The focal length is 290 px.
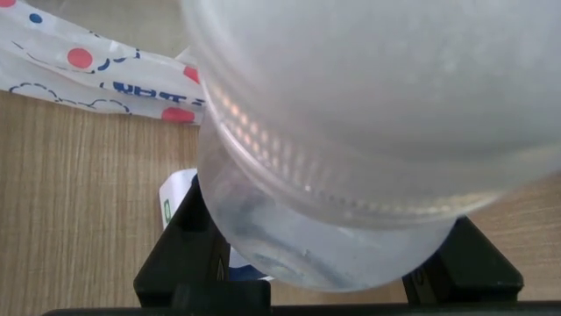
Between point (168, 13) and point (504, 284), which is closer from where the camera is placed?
point (504, 284)

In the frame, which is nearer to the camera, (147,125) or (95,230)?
(95,230)

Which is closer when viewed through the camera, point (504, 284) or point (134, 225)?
point (504, 284)

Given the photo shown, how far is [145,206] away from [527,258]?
389 millimetres

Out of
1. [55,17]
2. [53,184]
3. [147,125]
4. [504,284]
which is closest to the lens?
[504,284]

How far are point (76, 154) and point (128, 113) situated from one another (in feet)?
0.17

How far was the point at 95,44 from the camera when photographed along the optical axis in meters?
0.18

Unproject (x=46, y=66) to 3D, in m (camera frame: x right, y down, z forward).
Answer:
(-0.159, -0.062, 0.193)

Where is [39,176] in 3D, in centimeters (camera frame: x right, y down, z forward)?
(-17.8, 1.4, 21.0)

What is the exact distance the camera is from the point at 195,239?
3.02 inches

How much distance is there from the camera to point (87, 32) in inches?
7.32

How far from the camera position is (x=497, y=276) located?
0.07 metres

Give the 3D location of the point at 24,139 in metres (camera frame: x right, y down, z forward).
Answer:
(-0.192, -0.014, 0.213)

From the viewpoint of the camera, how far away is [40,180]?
210 millimetres

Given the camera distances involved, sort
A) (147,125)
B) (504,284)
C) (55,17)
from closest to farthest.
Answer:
(504,284), (55,17), (147,125)

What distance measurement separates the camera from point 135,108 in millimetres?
239

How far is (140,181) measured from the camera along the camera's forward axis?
0.24 m

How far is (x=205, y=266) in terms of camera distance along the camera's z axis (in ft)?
0.23

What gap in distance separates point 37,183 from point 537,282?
0.47m

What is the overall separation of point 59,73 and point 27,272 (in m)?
0.14

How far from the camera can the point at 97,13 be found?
274 millimetres

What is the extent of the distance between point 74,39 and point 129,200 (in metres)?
0.12

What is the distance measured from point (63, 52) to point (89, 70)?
0.02 m
